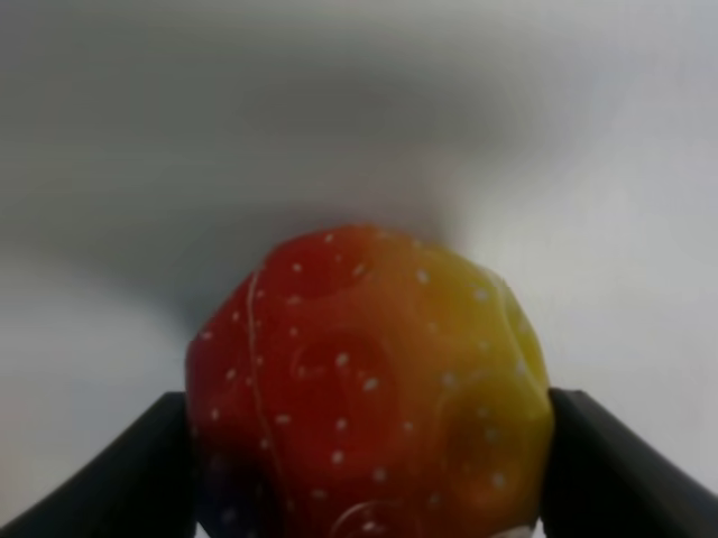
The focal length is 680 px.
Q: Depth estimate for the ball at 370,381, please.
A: The ball at 370,381 sits 8.9 cm from the camera.
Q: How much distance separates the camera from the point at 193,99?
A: From the lens, the point at 193,99 is about 12.7 cm away.
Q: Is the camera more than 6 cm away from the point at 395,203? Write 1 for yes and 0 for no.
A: 1
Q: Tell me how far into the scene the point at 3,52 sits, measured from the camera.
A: The point at 3,52 is at a depth of 12.3 cm.
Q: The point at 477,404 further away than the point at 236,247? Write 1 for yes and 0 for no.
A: 0
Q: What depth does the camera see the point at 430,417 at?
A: The point at 430,417 is at a depth of 8.9 cm.
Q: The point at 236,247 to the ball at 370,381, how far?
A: Between the point at 236,247 and the ball at 370,381, the distance is 5.9 cm.
